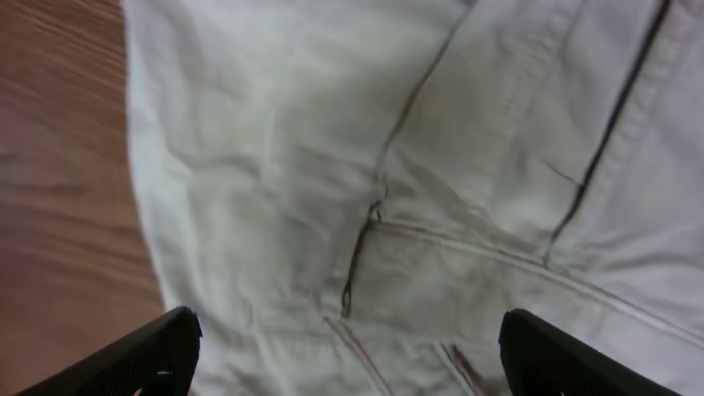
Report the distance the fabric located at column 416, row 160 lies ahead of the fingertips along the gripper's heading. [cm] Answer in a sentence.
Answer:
In the gripper's forward direction, the gap from the tips to the fabric located at column 416, row 160 measures 9.0 centimetres.
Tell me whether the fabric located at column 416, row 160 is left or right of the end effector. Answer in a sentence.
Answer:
In the photo, the fabric located at column 416, row 160 is found to the right of the gripper.
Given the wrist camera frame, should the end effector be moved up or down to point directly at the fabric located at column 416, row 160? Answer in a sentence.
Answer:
To face the fabric located at column 416, row 160 head-on, the arm should shift in its camera frame up.
